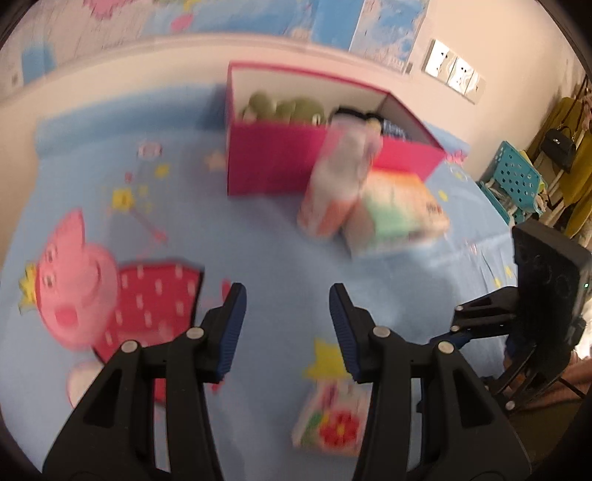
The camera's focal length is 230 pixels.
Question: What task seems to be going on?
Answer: A gripper seems to be sorting small items on a table, perhaps into the pink box.

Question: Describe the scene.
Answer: A black two-fingered gripper hovers over a table with a blue cartoon-print cloth. A pink open box holding several items sits at the back, with a pale container and some small packs in front of it. Another black device is on the right, and white wall sockets and a teal chair are in the background.

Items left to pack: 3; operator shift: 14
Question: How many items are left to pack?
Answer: There are 3 items left to pack.

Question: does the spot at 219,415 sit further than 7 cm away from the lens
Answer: Yes.

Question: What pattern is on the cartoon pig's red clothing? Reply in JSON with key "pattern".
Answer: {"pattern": "white dots"}

